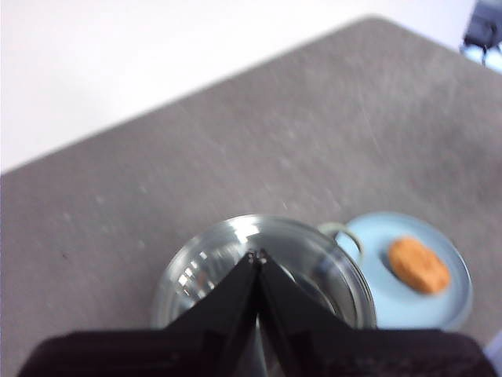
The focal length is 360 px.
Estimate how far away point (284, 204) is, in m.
0.67
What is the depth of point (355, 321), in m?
0.41
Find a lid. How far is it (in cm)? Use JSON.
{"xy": [212, 262], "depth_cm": 46.2}
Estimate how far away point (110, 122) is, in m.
0.85
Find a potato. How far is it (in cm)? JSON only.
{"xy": [418, 264], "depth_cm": 51.7}
